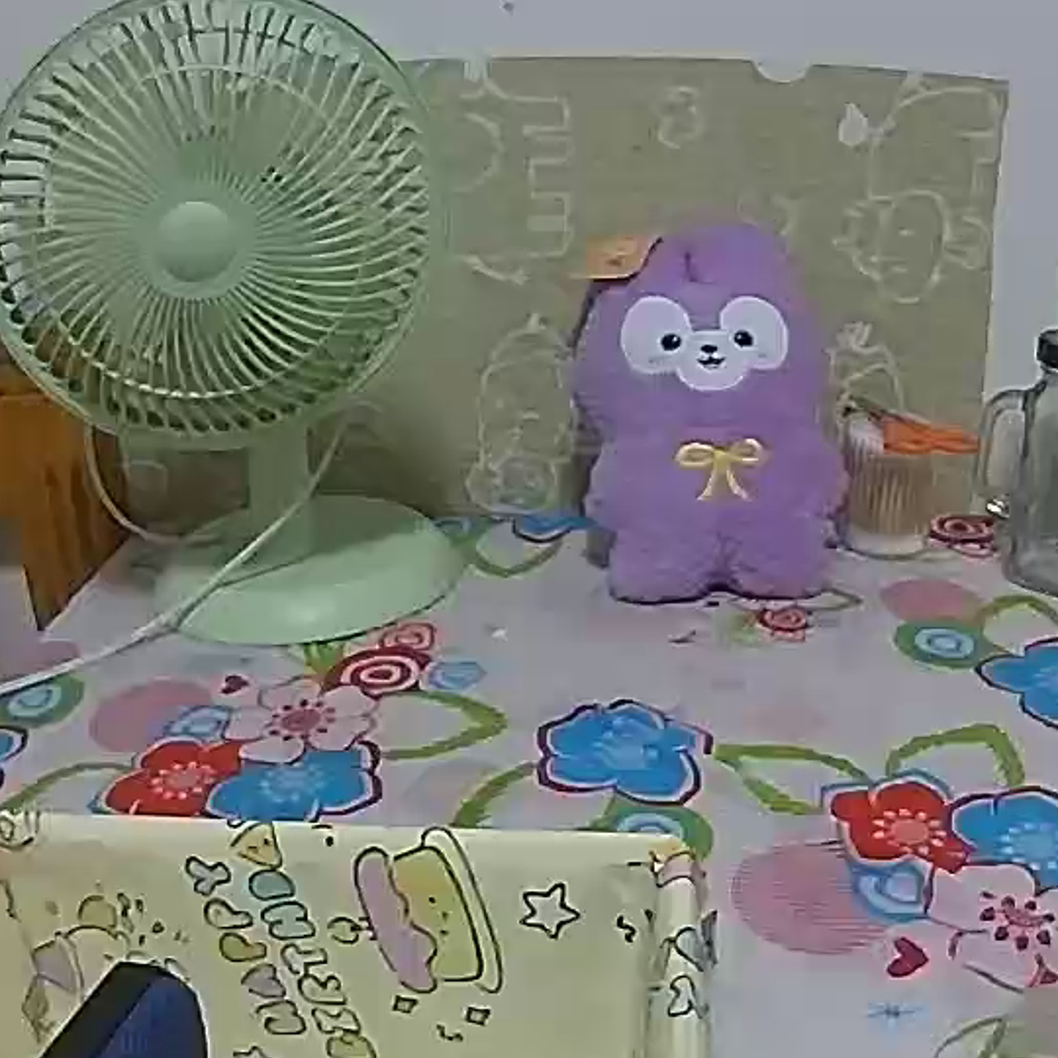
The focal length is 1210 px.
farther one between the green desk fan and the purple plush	the purple plush
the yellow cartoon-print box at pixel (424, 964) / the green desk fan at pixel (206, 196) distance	34.2 cm
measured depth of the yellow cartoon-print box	28.9 cm
